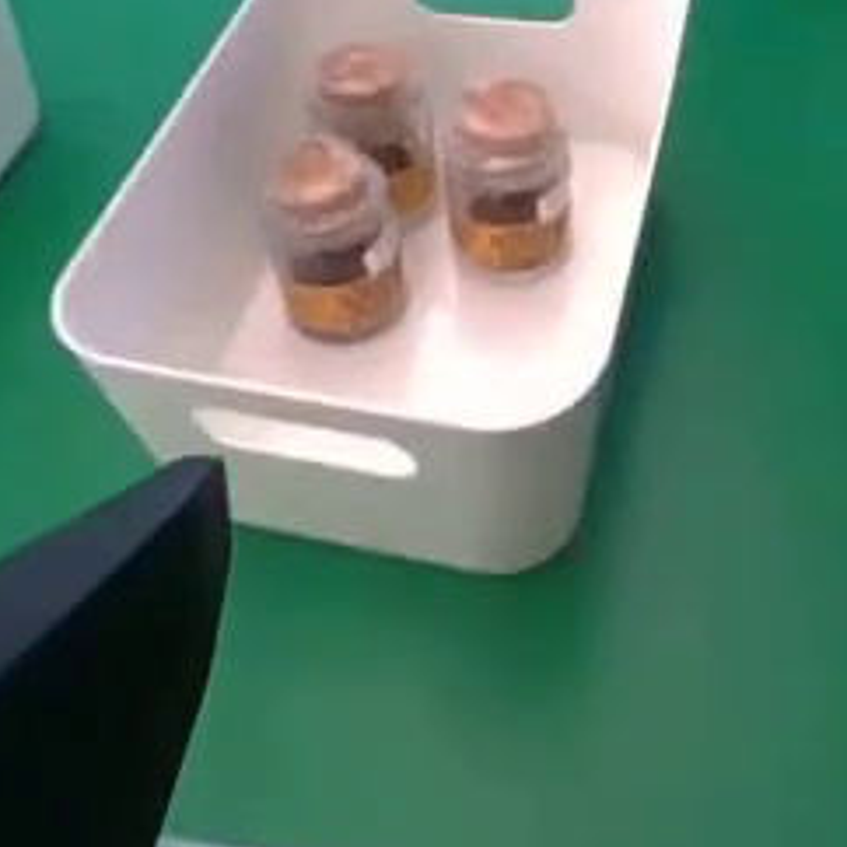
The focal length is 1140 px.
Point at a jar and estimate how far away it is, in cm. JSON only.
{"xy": [330, 218], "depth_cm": 33.3}
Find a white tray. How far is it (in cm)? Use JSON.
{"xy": [400, 442], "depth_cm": 26.2}
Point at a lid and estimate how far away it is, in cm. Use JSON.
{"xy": [358, 68], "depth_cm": 36.8}
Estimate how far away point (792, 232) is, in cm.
39.0
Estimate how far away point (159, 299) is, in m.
0.330
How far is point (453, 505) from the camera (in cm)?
28.4
